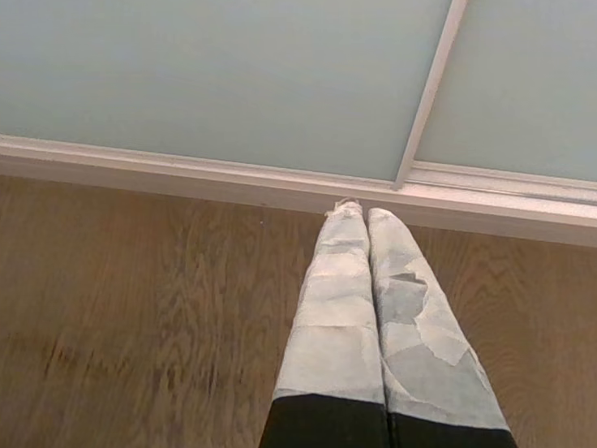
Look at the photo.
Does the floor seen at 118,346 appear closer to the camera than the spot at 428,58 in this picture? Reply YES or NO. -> NO
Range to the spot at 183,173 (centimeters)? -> approximately 77.4 centimeters
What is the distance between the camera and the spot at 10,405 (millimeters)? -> approximately 669 millimeters
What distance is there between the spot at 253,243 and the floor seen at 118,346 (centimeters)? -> approximately 23.6 centimeters
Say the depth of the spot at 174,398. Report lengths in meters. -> approximately 0.674 meters
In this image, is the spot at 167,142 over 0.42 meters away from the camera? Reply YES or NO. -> YES
